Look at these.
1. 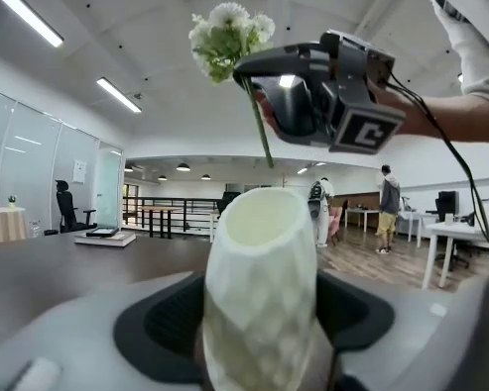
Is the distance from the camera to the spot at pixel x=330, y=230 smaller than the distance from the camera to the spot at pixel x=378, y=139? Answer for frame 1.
no

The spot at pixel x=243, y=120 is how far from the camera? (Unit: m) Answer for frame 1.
Seen from the camera, the spot at pixel x=243, y=120 lies at a depth of 3.75 m.

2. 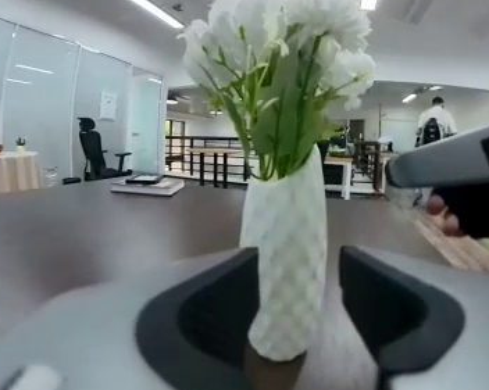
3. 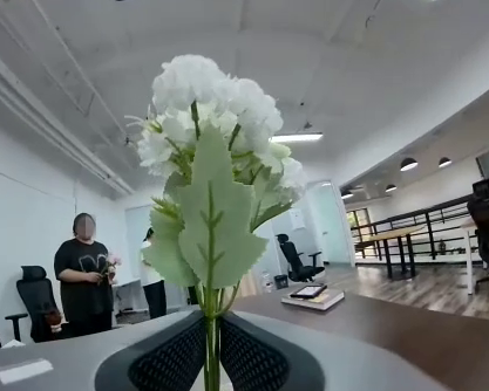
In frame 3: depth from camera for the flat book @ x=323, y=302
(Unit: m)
The photo places the flat book @ x=323, y=302 at a depth of 0.59 m.

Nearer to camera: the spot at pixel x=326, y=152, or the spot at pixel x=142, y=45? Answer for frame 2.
Measured from the camera, the closer of the spot at pixel x=326, y=152 and the spot at pixel x=142, y=45 is the spot at pixel x=326, y=152.

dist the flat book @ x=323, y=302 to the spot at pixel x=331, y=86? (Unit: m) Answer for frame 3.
Measured in 3D, the distance from the flat book @ x=323, y=302 to the spot at pixel x=331, y=86 is 3.97 m.

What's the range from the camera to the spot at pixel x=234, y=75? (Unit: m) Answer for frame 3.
As far as I can tell, the spot at pixel x=234, y=75 is 2.72 m from the camera.

